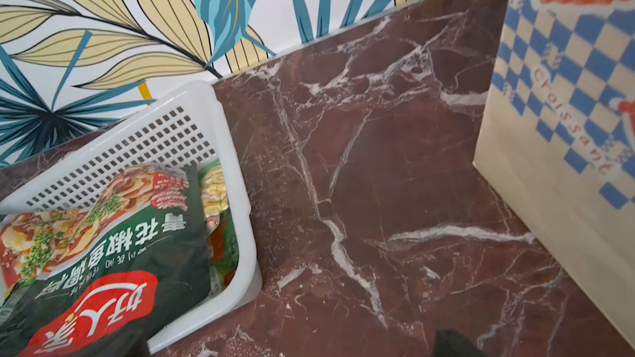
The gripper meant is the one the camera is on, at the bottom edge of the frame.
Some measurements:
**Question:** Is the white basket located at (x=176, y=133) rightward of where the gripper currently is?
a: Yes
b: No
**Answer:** b

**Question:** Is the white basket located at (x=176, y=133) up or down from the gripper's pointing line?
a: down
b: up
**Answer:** a

